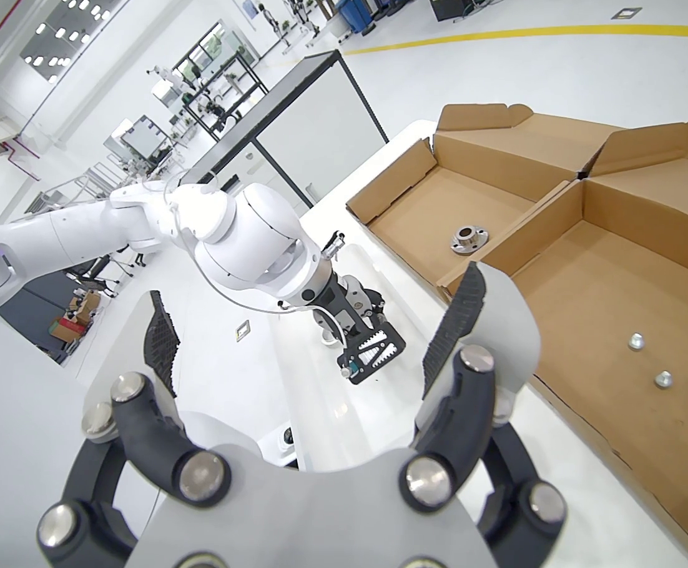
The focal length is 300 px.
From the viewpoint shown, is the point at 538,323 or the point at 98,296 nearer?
the point at 538,323

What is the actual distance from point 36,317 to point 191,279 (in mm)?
2352

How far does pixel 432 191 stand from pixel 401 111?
2223mm

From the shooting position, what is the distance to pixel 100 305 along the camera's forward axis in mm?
4059

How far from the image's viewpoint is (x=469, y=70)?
7.230 feet

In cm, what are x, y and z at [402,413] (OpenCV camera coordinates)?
(7.1, 16.7, 39.1)

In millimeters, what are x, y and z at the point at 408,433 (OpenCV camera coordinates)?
(75, 184, 374)

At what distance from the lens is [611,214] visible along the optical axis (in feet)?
1.189

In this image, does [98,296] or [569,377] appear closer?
[569,377]

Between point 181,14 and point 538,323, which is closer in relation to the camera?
point 538,323

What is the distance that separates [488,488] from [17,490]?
0.454 metres

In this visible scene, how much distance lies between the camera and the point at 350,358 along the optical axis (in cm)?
31.3

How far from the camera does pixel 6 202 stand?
4336 millimetres

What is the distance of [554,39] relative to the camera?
183.9cm

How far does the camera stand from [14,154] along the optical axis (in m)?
4.213

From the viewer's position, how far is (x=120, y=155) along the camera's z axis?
4.578 m

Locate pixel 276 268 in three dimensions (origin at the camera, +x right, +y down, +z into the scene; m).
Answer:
(-0.078, -0.016, 0.319)

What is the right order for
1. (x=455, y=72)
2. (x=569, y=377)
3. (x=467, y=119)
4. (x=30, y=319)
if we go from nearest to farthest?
(x=569, y=377)
(x=467, y=119)
(x=455, y=72)
(x=30, y=319)

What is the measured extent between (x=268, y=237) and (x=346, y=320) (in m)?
0.121

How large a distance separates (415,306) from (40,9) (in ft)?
21.496

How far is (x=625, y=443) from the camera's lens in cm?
26.7

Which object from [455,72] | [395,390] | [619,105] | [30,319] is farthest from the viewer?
[30,319]

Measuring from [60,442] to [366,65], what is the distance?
4.415 metres
